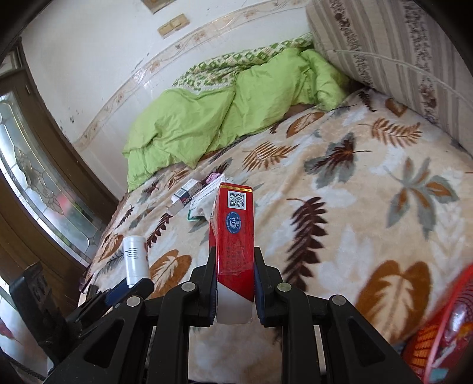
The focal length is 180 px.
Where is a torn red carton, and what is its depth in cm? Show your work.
Position in the image: (232, 218)
Opposite edges: (216, 253), (253, 252)
Size in the image = √((253 - 216)² + (253 - 252)²) = 37 px
Physical size ≈ 2.1 cm
Distance from the camera = focal length · physical size / size in the image = 180 · 2.1 / 37 = 10.2 cm
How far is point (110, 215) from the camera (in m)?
1.070
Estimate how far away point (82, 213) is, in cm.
86.4
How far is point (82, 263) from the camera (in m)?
0.758
